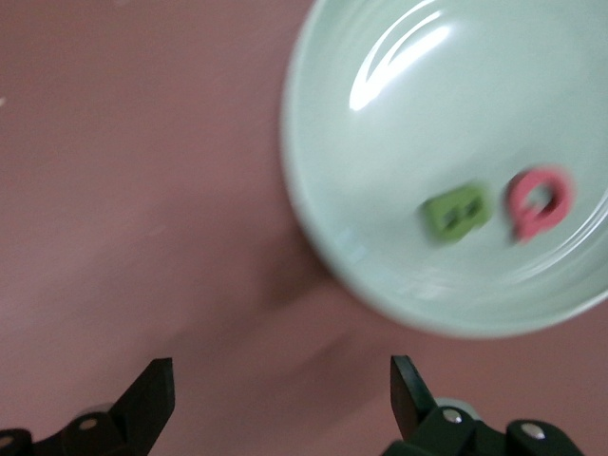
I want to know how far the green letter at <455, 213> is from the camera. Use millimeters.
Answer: Roughly 186 mm
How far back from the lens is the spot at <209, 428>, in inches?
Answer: Roughly 8.4 in
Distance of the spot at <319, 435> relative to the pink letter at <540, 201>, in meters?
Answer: Roughly 0.179 m
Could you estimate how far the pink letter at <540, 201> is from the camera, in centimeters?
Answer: Roughly 18.9 cm
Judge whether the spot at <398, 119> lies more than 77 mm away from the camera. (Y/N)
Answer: Y
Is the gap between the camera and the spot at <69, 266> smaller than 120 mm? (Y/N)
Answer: N
